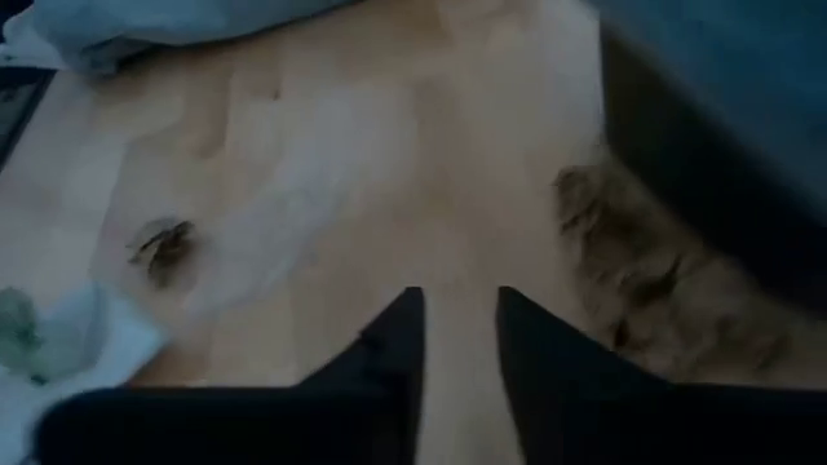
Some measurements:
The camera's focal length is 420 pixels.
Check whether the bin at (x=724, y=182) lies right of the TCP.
Yes.
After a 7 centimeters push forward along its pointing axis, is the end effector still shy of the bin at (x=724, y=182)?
No.
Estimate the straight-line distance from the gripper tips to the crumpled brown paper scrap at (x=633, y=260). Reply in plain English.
10.2 centimeters.
